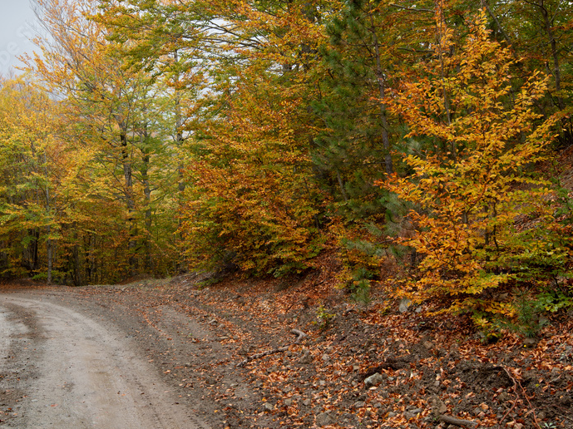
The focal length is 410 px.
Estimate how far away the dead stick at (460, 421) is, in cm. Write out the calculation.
Edges: (439, 417), (477, 426)
Actual span ≈ 39.6 cm
Apparent span = sqrt((477 - 439)^2 + (426 - 417)^2) = 39 px
Distance = focal length * actual span / apparent span = 410 * 39.6 / 39 = 416.3 cm
